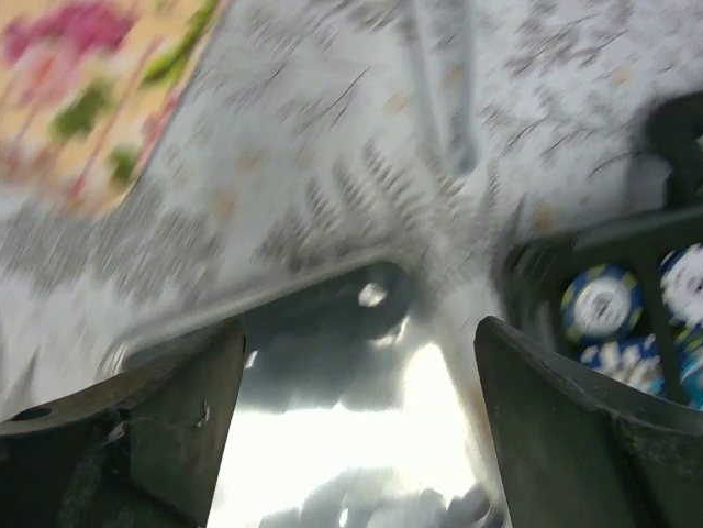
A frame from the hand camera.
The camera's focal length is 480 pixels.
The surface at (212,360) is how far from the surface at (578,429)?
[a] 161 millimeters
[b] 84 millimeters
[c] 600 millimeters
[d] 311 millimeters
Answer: b
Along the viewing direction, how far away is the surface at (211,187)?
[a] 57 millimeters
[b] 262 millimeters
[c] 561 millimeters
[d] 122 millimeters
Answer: b
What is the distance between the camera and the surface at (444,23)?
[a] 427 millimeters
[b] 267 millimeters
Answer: b
